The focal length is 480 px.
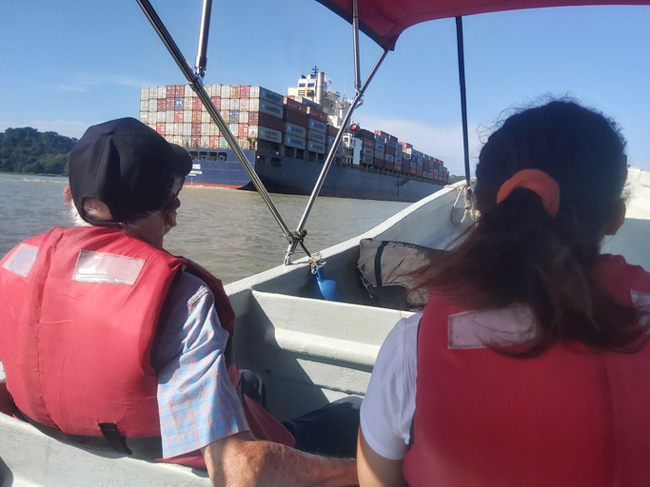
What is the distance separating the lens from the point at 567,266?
62 cm

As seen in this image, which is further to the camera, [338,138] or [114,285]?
[338,138]

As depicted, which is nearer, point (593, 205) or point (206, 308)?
point (593, 205)

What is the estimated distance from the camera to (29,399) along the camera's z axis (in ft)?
3.16

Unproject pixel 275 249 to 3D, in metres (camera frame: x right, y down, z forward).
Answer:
(-0.81, 0.10, 7.88)

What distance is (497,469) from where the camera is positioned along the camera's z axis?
23.6 inches

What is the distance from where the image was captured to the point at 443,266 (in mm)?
714

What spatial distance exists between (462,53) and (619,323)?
2.68 metres

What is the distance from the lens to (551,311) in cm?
60

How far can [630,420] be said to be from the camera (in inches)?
21.6

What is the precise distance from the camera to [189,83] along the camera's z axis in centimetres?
149

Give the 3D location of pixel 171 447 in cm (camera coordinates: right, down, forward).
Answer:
(-27, 36, 85)

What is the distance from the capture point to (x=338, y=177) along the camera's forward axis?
101ft

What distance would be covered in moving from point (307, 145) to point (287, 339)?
3138cm

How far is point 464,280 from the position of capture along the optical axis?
67 cm

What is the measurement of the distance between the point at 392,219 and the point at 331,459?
8.88 feet

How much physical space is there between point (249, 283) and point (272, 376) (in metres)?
0.35

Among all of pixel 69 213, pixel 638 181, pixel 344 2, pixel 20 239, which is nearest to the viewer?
pixel 69 213

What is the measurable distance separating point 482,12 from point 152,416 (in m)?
2.46

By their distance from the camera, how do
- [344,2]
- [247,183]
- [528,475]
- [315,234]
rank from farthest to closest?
1. [247,183]
2. [315,234]
3. [344,2]
4. [528,475]

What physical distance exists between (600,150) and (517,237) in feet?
0.64

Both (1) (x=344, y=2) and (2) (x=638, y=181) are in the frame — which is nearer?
(1) (x=344, y=2)

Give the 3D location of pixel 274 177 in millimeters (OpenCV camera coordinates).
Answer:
(-2933, -3864, 28043)
